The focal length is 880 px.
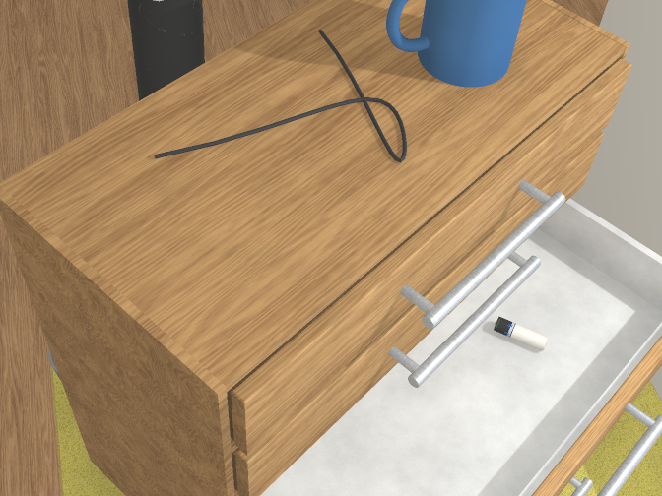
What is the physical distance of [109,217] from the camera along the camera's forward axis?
586 mm

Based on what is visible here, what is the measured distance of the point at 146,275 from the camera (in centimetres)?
55.9

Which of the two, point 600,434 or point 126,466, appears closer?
point 600,434

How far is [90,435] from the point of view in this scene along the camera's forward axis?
0.840m

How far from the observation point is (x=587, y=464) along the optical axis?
93.7 centimetres

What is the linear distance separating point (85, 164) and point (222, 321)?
0.164m

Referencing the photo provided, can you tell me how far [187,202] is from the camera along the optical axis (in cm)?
59.9

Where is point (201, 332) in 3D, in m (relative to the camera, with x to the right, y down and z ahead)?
(-0.078, 0.051, 0.534)

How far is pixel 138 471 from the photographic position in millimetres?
782

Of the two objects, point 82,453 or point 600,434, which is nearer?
point 600,434

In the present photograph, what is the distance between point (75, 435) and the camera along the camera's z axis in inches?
36.62

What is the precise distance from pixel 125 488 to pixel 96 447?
53 mm

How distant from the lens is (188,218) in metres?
0.589

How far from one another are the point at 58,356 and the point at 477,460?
1.195 feet

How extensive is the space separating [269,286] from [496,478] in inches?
12.09

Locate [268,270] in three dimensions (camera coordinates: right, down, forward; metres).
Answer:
(-0.040, 0.014, 0.566)
